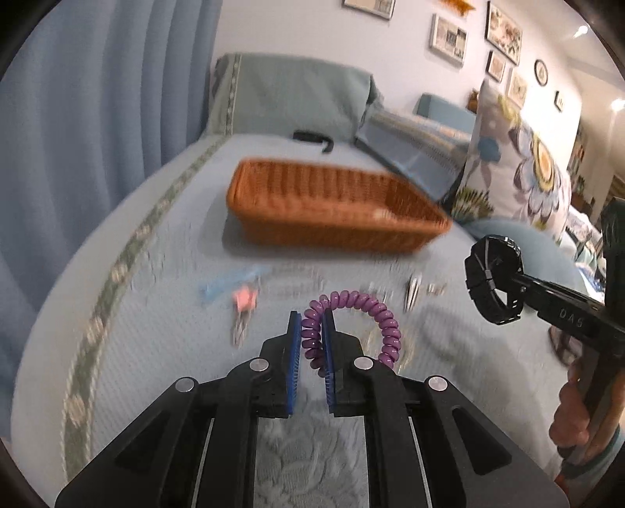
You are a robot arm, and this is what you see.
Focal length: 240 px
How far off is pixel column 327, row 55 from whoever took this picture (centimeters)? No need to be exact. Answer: About 97 centimeters from the camera.
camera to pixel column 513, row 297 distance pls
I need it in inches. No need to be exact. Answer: About 6 inches from the camera.
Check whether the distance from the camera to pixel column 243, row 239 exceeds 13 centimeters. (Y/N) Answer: Y.
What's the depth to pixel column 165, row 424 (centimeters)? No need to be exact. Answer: I'd estimate 5 centimeters.
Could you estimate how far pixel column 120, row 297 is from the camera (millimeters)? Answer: I'd estimate 191 millimeters.
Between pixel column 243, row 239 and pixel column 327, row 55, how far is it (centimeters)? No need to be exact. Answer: 130 centimeters or so.
